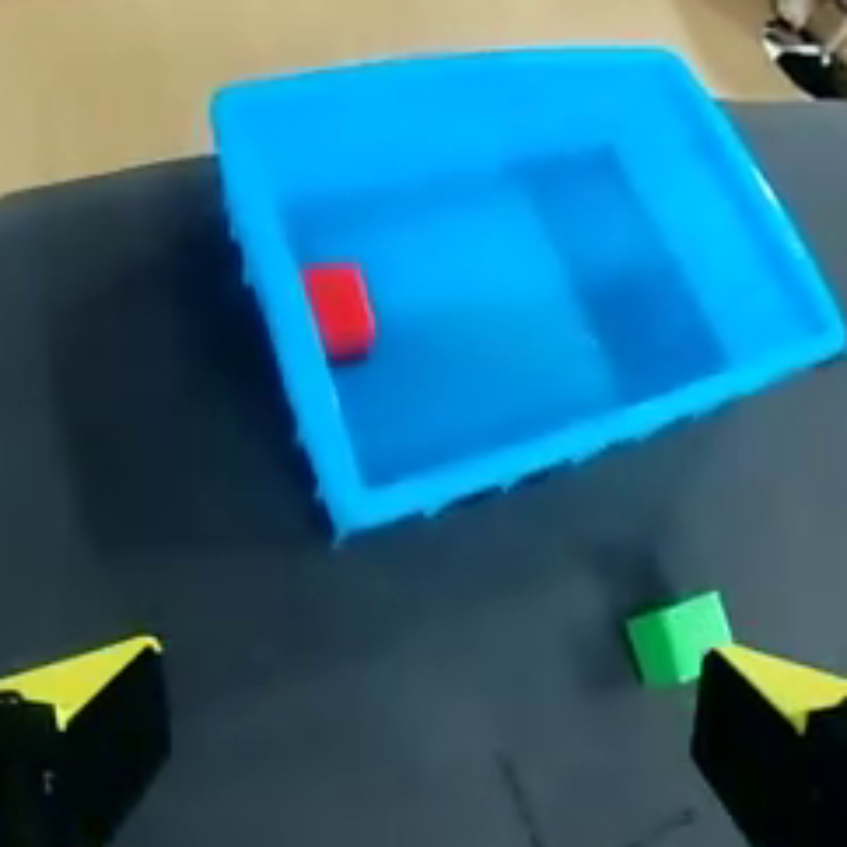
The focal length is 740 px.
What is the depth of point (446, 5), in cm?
146.0
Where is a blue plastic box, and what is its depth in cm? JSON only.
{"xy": [586, 264], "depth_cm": 34.2}
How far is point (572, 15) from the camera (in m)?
1.558
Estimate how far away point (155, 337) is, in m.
0.285
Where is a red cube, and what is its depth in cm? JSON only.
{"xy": [337, 281], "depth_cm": 27.0}
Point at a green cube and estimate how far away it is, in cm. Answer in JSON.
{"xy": [670, 638], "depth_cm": 25.4}
